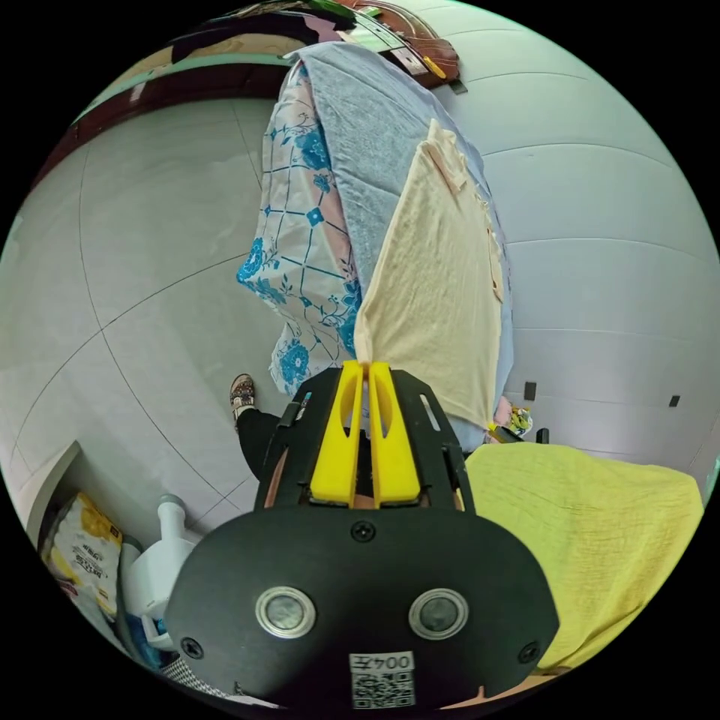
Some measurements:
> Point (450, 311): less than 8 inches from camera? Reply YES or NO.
NO
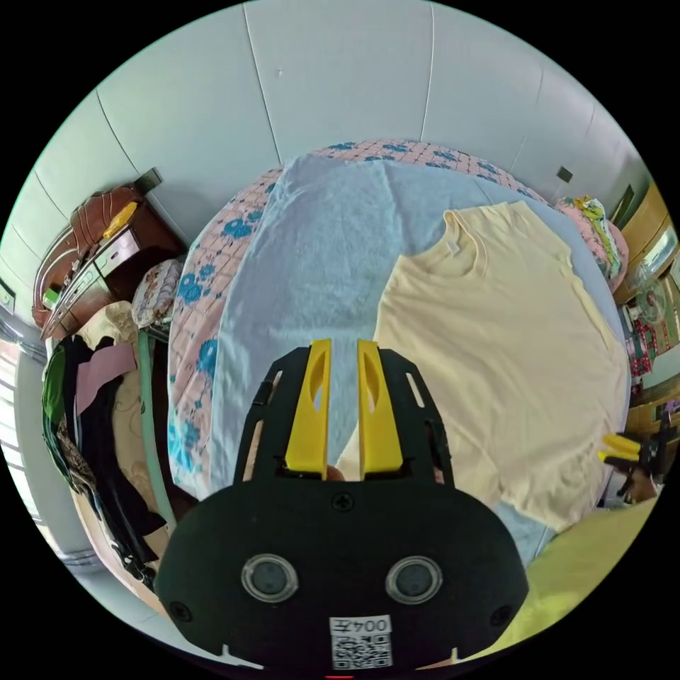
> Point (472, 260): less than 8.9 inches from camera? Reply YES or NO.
NO
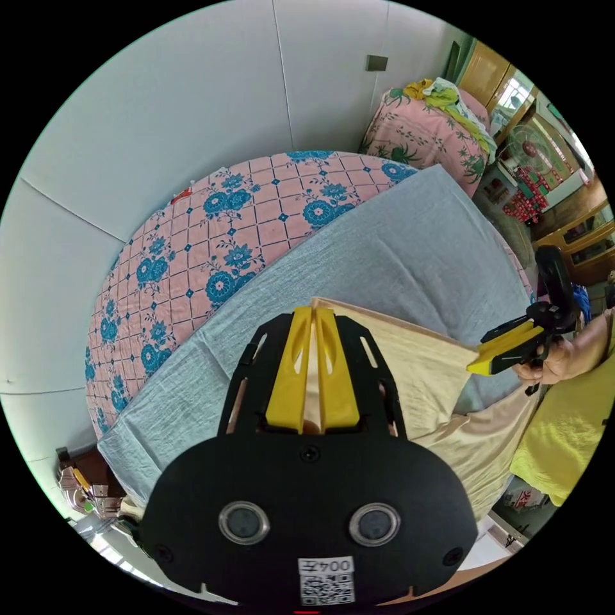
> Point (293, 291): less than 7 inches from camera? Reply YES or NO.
NO
